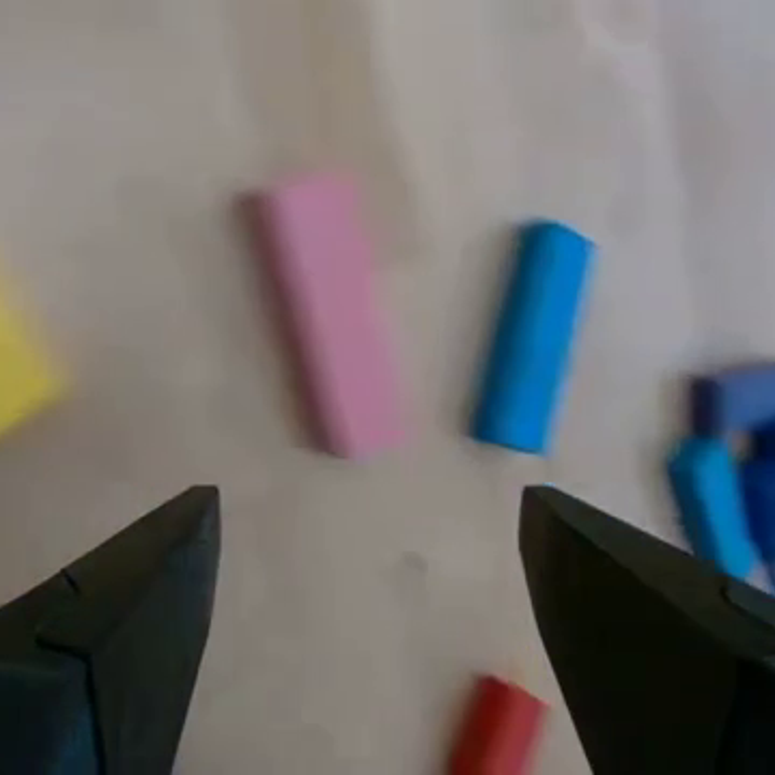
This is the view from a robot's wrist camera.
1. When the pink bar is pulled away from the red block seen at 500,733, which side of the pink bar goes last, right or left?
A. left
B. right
B.
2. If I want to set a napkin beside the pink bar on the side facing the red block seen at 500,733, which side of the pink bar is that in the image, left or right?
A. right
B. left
A.
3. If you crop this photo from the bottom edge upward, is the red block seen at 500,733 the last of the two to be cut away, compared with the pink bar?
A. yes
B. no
B.
